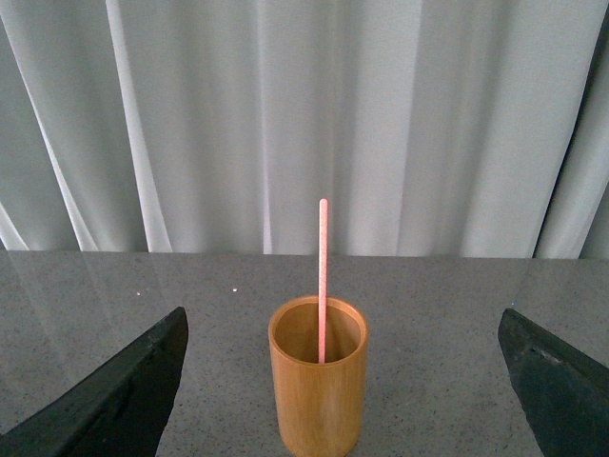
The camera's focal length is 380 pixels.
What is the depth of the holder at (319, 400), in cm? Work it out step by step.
Actual span ≈ 7.5 cm
Edges: (273, 376), (364, 376)
Span in the image = 364 - 273 = 91 px
Distance from the camera = focal length · actual span / span in the image = 380 · 7.5 / 91 = 31.3 cm
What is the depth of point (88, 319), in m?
0.519
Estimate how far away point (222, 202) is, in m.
0.646
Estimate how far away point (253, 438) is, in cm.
36.9
